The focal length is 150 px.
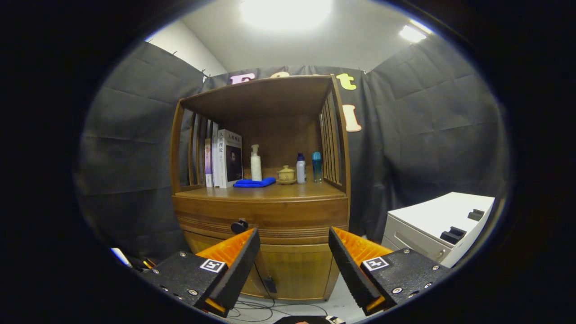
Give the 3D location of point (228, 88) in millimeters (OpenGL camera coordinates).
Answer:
(-206, 296, -380)

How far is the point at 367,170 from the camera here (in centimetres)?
114.8

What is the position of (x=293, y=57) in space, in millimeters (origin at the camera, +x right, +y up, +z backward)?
(13, 2021, -1701)

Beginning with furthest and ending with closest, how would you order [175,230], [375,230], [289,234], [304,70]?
[304,70], [375,230], [175,230], [289,234]

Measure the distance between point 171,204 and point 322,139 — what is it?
1129 mm

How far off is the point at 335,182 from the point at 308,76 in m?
0.39

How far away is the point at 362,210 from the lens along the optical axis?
1138 mm

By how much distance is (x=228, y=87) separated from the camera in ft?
1.24

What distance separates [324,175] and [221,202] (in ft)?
1.52

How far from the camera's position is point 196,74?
1043 mm

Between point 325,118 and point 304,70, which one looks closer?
point 325,118

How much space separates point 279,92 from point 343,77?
4.130 ft

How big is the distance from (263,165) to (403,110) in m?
1.12

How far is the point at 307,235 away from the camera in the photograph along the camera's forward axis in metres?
0.34

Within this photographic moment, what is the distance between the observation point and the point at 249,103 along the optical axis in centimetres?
51.7

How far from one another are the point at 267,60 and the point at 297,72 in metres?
1.19

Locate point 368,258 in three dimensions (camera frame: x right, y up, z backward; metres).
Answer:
(0.054, -0.074, -0.074)

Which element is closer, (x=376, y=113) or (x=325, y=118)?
(x=325, y=118)

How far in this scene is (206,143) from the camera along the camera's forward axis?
56.9 centimetres

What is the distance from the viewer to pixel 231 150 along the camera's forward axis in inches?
23.54

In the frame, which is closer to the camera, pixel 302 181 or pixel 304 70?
pixel 302 181

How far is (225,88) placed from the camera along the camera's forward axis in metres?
0.38

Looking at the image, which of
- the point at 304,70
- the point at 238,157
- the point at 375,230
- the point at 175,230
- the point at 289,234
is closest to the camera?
the point at 289,234
